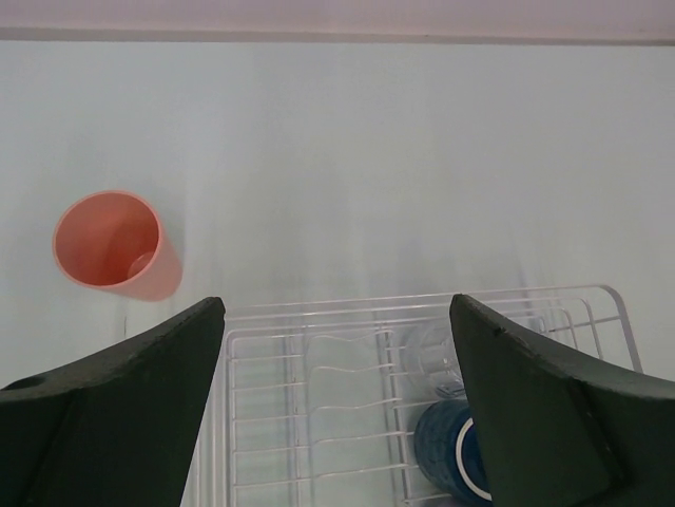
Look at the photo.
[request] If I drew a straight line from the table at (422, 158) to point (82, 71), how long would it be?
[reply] Point (82, 71) lies at a distance from the table at (422, 158) of about 45.7 cm.
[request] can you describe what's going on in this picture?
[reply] a dark two-fingered gripper reaches in from the bottom over a plain white surface with a wire rack on it. a clear glass and a dark blue cup-like item sit in the right side of the rack, partly hidden by a gripper finger. a salmon-pink cup stands on its own off to the left.
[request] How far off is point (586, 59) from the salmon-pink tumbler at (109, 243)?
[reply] Measured point to point, the salmon-pink tumbler at (109, 243) and point (586, 59) are 72.7 cm apart.
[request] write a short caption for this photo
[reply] a robot gripper hovers over a white wire rack with a pink cup nearby.
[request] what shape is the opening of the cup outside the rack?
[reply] it's round.
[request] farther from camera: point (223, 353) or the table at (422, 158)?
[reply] Between point (223, 353) and the table at (422, 158), the more distant from the lens is the table at (422, 158).
